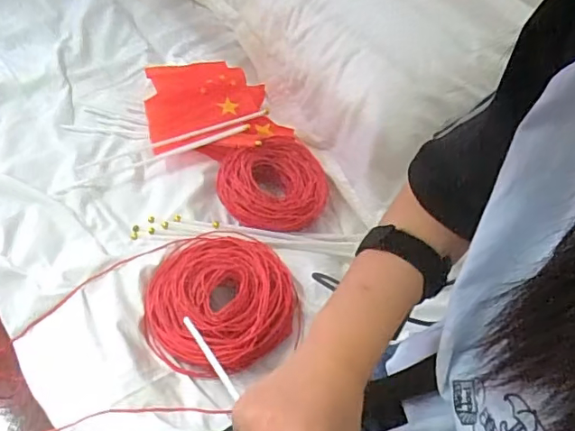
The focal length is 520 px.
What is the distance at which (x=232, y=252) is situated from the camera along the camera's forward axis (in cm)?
60.6

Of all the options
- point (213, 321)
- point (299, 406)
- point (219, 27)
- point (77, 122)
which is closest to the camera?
point (299, 406)

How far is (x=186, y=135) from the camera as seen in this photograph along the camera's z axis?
28.54 inches

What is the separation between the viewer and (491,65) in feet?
2.381

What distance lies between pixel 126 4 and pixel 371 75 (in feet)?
1.758

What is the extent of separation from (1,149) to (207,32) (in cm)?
45.5

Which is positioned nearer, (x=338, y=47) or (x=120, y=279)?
(x=120, y=279)

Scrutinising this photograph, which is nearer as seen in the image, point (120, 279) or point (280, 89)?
point (120, 279)

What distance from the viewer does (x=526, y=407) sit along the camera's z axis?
0.290 metres

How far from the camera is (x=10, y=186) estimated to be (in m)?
0.670

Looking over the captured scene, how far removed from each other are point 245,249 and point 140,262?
4.92 inches

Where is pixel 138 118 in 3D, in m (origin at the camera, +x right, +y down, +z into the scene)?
(-0.230, -0.150, 0.789)

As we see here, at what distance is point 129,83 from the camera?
0.835m

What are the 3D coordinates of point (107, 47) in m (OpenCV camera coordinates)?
(-0.303, -0.284, 0.859)

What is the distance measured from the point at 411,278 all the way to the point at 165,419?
305 mm

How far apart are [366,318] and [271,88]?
23.85 inches

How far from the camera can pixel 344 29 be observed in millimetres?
773

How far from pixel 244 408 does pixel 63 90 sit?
0.667 metres

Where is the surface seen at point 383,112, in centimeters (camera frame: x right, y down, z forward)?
(12.8, -13.9, 70.3)

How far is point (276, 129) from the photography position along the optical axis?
0.766 metres

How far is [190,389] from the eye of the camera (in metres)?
0.552

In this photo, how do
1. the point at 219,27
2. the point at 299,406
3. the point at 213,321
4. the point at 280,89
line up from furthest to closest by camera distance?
the point at 219,27 → the point at 280,89 → the point at 213,321 → the point at 299,406

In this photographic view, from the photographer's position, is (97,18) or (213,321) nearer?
(213,321)
